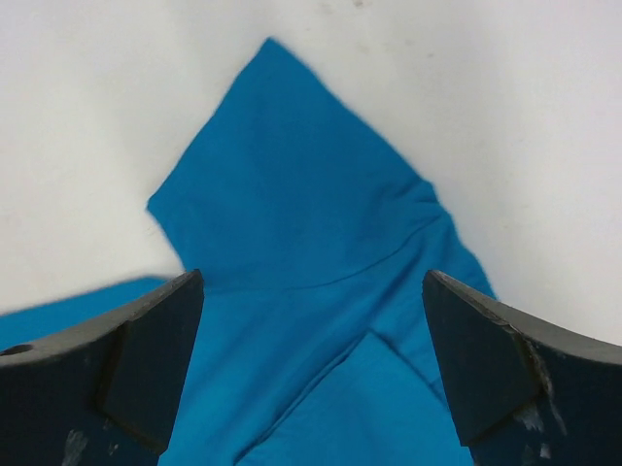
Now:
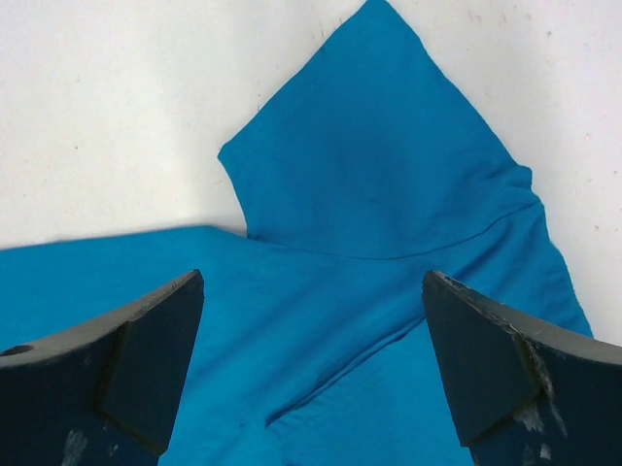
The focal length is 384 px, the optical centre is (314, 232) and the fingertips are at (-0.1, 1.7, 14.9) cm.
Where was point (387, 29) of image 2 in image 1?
[284, 68]
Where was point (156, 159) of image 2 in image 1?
[88, 219]
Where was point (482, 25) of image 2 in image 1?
[370, 55]
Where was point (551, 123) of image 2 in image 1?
[445, 138]
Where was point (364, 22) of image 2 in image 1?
[264, 63]
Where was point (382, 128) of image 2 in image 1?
[295, 160]
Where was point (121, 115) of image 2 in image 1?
[50, 177]
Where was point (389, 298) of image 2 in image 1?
[328, 322]
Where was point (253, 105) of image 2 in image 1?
[171, 157]
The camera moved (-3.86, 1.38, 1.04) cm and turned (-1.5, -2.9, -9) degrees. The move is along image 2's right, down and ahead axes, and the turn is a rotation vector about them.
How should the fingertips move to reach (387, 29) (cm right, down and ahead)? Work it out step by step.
In image 1: (284, 68)
Lens distortion: small
Corrected for the turn = (284, 68) rotated by (1.5, 2.9, 9) degrees = (330, 55)
Disparity in x = 330 - 387 = -57 px
Pixels from centre = 330 - 314 = 16 px
Depth = (focal length * move right - pixels from centre * move ahead) / disparity = (384 * (-3.86) - 16 * 1.04) / (-57) = (-1482.24 - 16.64) / (-57) = -1498.88 / (-57) = 26.3 cm
Right of the camera = (x - centre x) * depth / focal length = (387 - 314) * 26.3 / 384 = 5.0 cm
Down from the camera = (y - centre y) * depth / focal length = (29 - 232) * 26.3 / 384 = -13.9 cm
From the fingertips = (right, down, depth) - fingertips = (5.0, -13.9, 26.3) - (-0.1, 1.7, 14.9) = (5.1, -15.6, 11.4) cm
Is that point where the fingertips would close? no
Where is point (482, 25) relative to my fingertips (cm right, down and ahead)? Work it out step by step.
In image 1: (370, 55)
Lens distortion: small
Corrected for the turn = (370, 55) rotated by (1.5, 2.9, 9) degrees = (419, 54)
Disparity in x = 419 - 482 = -63 px
Pixels from centre = 419 - 314 = 105 px
Depth = (focal length * move right - pixels from centre * move ahead) / disparity = (384 * (-3.86) - 105 * 1.04) / (-63) = (-1482.24 - 109.2) / (-63) = -1591.44 / (-63) = 25.3 cm
Right of the camera ≈ 11.2 cm
Down from the camera ≈ -13.8 cm
From the fingertips = (right, down, depth) - fingertips = (11.2, -13.8, 25.3) - (-0.1, 1.7, 14.9) = (11.3, -15.5, 10.4) cm
Is that point where the fingertips would close? no
